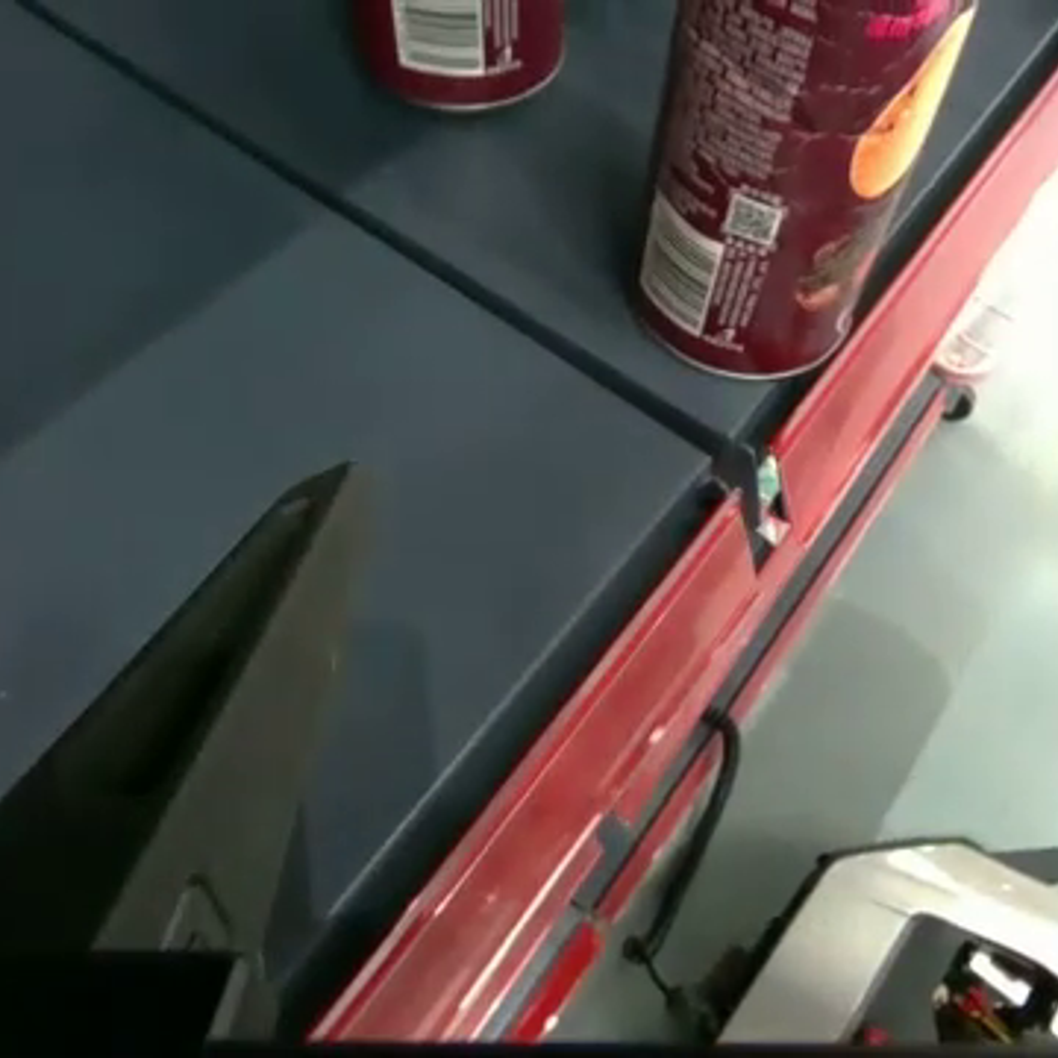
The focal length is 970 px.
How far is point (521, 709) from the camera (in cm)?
22.1
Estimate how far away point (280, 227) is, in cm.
27.7
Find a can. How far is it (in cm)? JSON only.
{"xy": [809, 77], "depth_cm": 19.1}
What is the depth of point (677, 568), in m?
0.244
